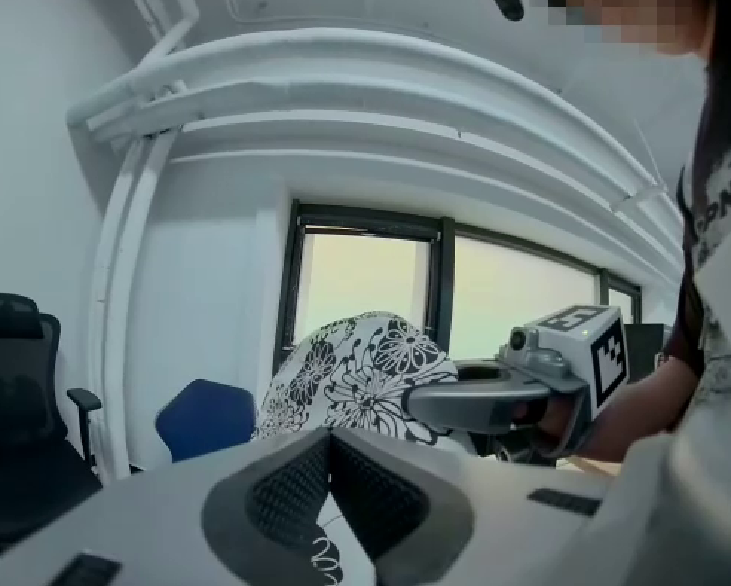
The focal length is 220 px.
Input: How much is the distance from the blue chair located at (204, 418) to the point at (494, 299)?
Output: 1666 mm
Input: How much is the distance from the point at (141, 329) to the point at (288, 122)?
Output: 1276 mm
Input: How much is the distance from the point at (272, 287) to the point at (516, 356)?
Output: 979 mm
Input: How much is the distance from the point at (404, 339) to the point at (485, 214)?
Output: 1332 mm
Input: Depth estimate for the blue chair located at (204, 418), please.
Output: 593 mm
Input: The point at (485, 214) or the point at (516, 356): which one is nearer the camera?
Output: The point at (516, 356)
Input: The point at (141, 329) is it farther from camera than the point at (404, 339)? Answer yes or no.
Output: Yes
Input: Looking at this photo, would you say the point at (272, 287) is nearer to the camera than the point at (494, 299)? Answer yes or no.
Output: Yes
